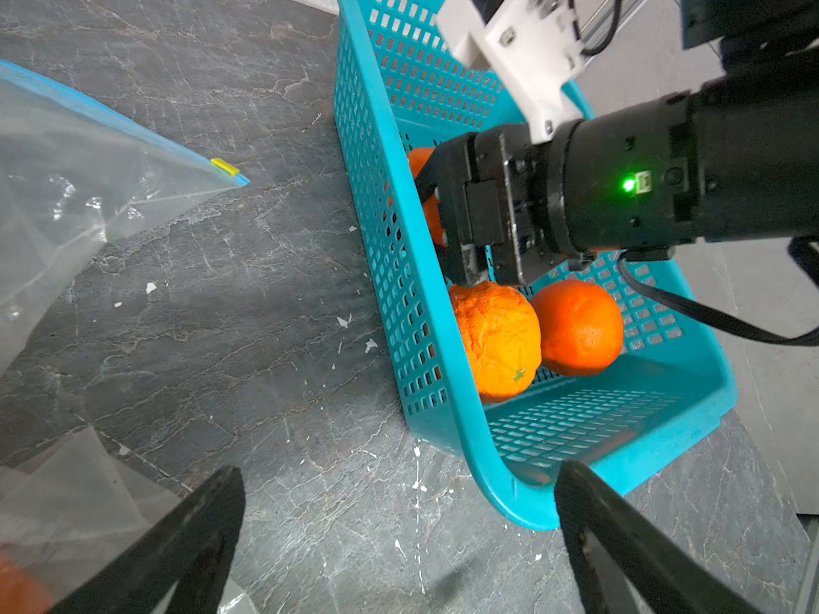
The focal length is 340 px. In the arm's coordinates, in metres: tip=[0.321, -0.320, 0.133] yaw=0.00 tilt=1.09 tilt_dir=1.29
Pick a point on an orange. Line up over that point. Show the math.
Orange: pixel (492, 310)
Where the gripper would land: (300, 501)
Gap right in the image ≈ 0.084 m
Gap up in the image ≈ 0.092 m
Image right, in the arm's axes = (cos(yaw), sin(yaw)) = (cos(0.00), sin(0.00)) = (1.000, 0.000)
Image up, in the arm's axes = (-sin(yaw), cos(yaw)) = (0.000, 1.000)
Move = gap right × image right + gap up × image up = 0.084 × (1.000, 0.000) + 0.092 × (0.000, 1.000) = (0.084, 0.092) m
Goal = tip + move = (0.321, -0.320) + (0.084, 0.092) = (0.405, -0.228) m
Distance to move = √(0.084² + 0.092²) = 0.125 m
Lined up before moving (within 0.02 m)? 0.125 ≥ 0.02, so no
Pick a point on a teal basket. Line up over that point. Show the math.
Teal basket: pixel (622, 420)
Where the gripper would land: (300, 501)
Gap right in the image ≈ 0.166 m
Gap up in the image ≈ 0.038 m
Image right, in the arm's axes = (cos(yaw), sin(yaw)) = (cos(0.00), sin(0.00)) = (1.000, 0.000)
Image up, in the arm's axes = (-sin(yaw), cos(yaw)) = (0.000, 1.000)
Move = gap right × image right + gap up × image up = 0.166 × (1.000, 0.000) + 0.038 × (0.000, 1.000) = (0.166, 0.038) m
Goal = tip + move = (0.321, -0.320) + (0.166, 0.038) = (0.487, -0.282) m
Distance to move = √(0.166² + 0.038²) = 0.170 m
Lined up before moving (within 0.02 m)? 0.170 ≥ 0.02, so no
